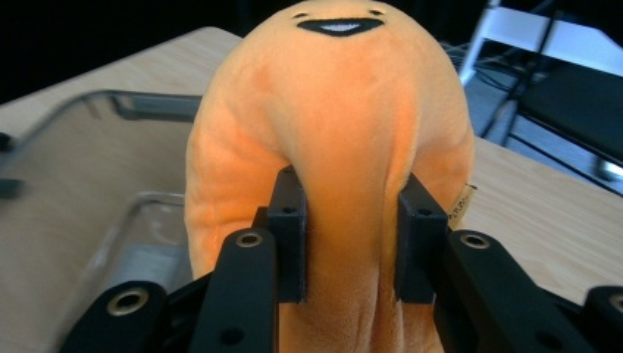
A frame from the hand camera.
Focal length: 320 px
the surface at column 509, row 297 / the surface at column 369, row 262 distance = 3.7cm
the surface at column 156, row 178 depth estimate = 39.5cm
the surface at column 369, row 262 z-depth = 8.7cm
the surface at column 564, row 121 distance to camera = 81.8cm
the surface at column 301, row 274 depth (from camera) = 8.0cm
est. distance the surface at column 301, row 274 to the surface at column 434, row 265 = 3.2cm
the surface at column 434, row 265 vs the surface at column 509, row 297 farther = the surface at column 434, row 265
